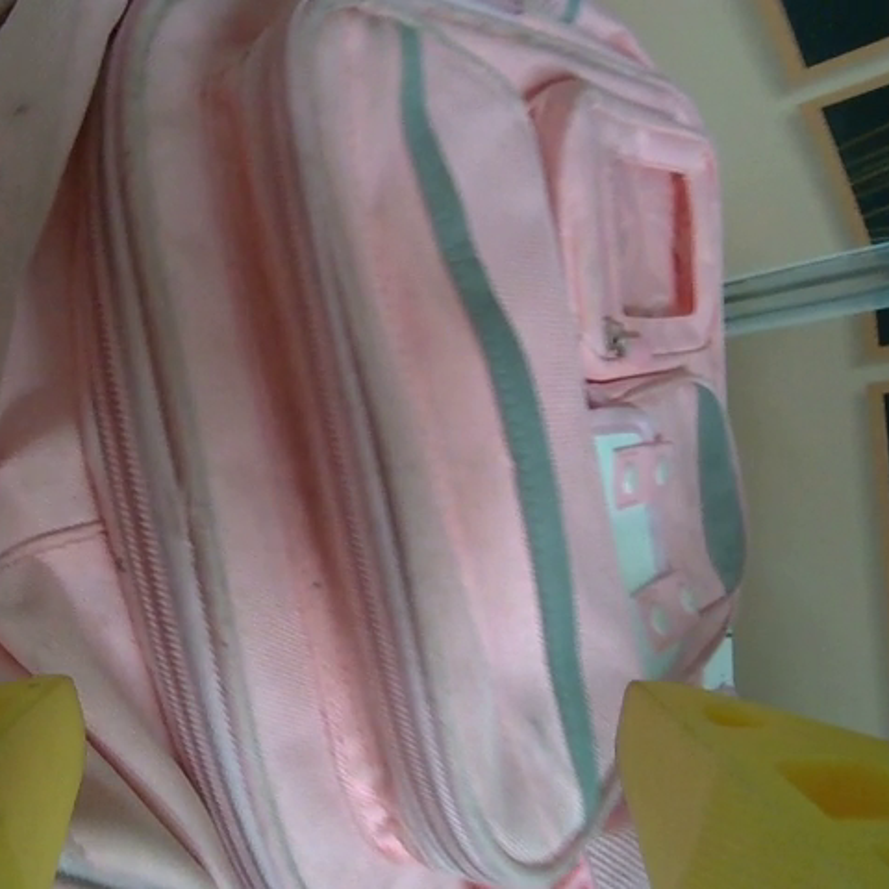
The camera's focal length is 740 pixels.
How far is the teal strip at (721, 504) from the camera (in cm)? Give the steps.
Real span ≈ 9.8 cm
Endpoints: (709, 390), (731, 591)
Apparent span = √((731 - 709)² + (591 - 390)²) = 202 px
Distance from the camera = focal length · real span / apparent span = 740 · 9.8 / 202 = 35.9 cm
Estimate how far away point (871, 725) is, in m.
0.571
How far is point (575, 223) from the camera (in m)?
0.274
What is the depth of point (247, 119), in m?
0.146
